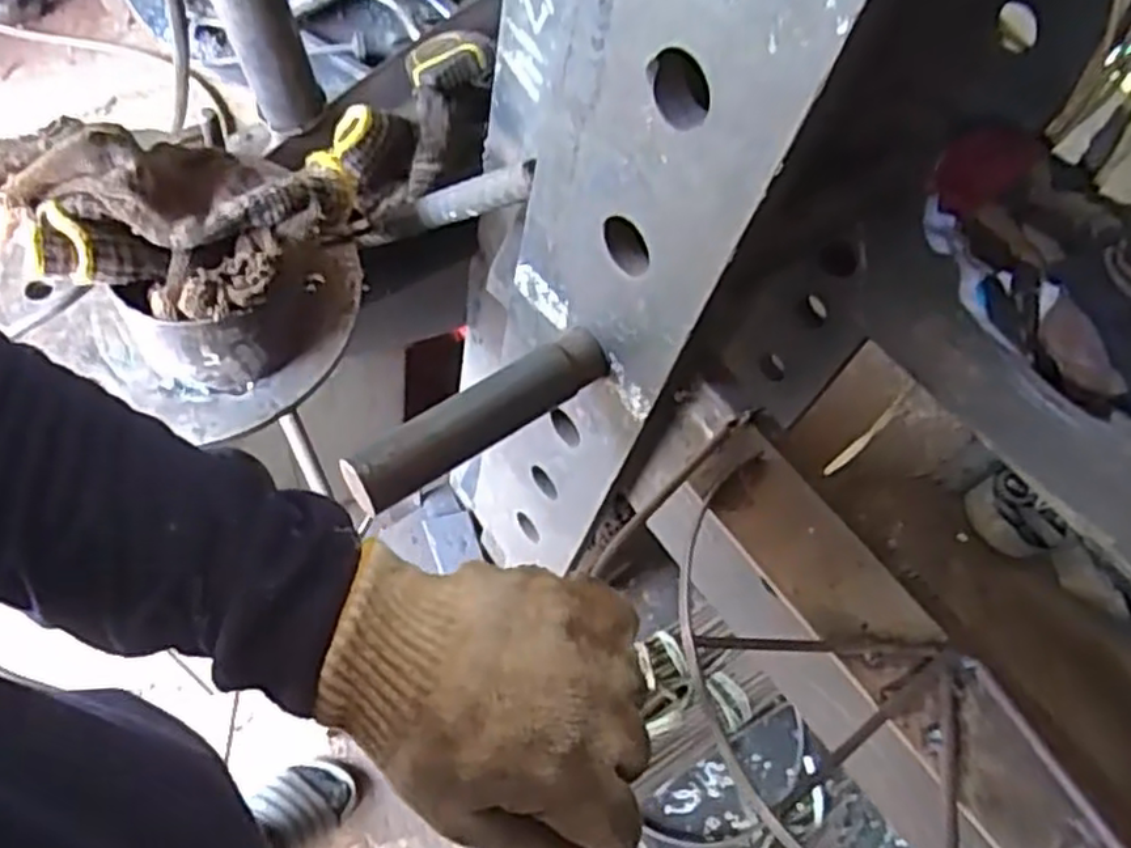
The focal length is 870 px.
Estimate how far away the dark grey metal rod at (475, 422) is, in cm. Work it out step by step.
Endpoints: (350, 494), (599, 344)
Actual span ~ 15.8 cm
Apparent span = sqrt((599 - 350)**2 + (494 - 344)**2) = 291 px
Distance = focal length * actual span / apparent span = 870 * 15.8 / 291 = 47.2 cm
